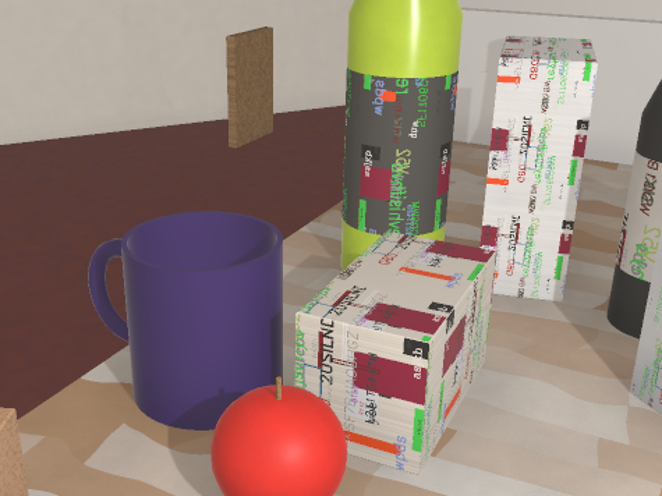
Of the box at column 397, row 344 and the point at column 35, row 414, the more distant from the viewpoint is the point at column 35, row 414.
Seen from the camera, the point at column 272, row 473 lies at a depth of 34.5 centimeters.
Relative to the camera, the mug at column 197, row 312 sits at a depth of 41.0 centimeters.
The point at column 560, row 290 has a depth from the camera of 58.6 centimeters.
Looking at the point at column 305, row 311 and the point at column 548, row 152, the camera sits closer to the point at column 305, row 311.
The camera's distance to the point at column 562, row 218 comes out to 56.7 centimeters.
Seen from the camera, the point at column 548, row 60 lies at a depth of 53.3 centimeters.
